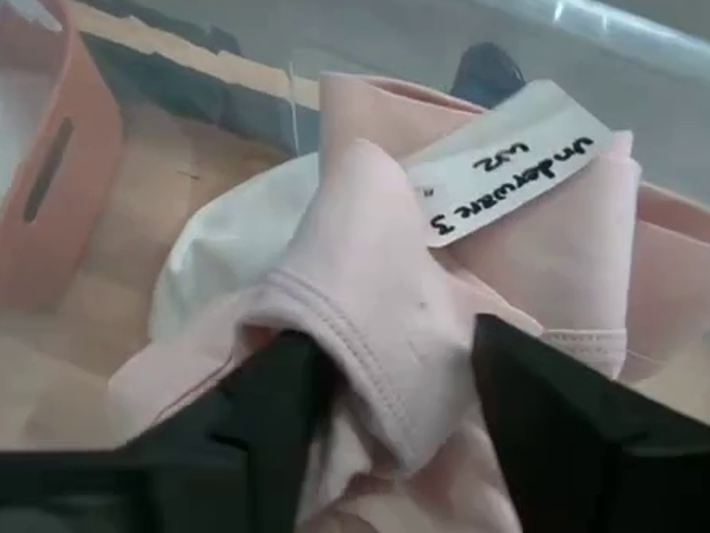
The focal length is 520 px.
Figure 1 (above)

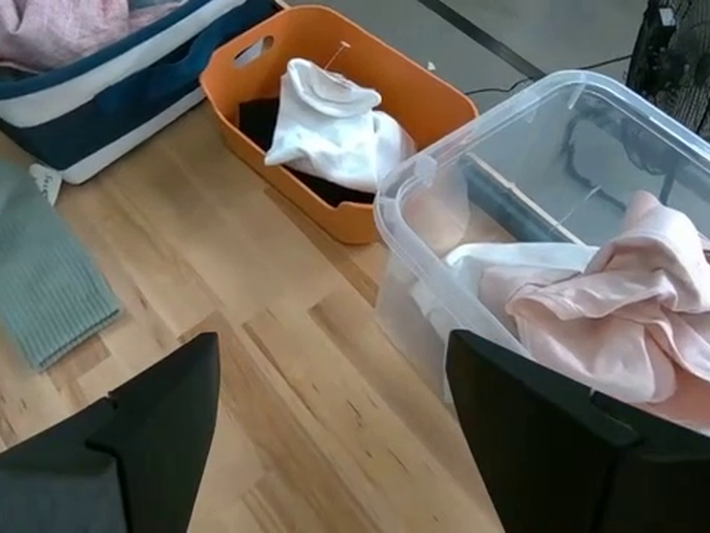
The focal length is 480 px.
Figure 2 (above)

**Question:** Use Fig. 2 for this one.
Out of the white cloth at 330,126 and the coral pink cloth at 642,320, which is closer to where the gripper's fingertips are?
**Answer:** the coral pink cloth

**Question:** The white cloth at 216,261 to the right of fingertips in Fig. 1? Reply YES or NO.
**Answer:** NO

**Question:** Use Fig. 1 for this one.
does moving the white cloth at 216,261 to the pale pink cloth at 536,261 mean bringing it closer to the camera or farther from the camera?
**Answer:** closer

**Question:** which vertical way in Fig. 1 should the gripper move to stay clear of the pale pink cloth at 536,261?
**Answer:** down

